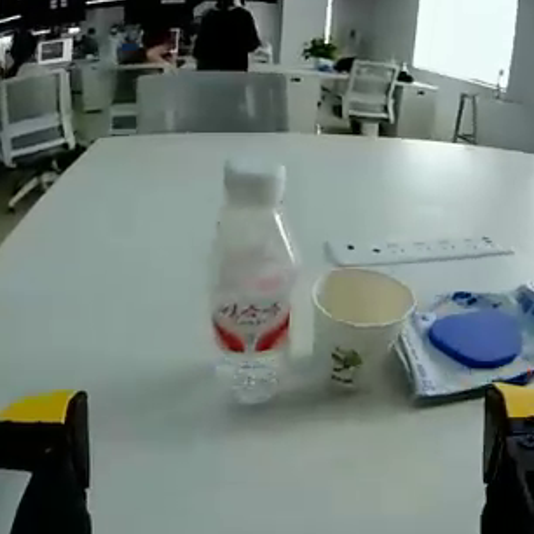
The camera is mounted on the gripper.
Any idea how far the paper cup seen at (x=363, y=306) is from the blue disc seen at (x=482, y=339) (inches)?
5.3 in
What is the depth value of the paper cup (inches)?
The paper cup sits about 11.0 in away.
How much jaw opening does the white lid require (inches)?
Probably around 0.8 in.
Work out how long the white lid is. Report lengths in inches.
Approximately 1.2 in.
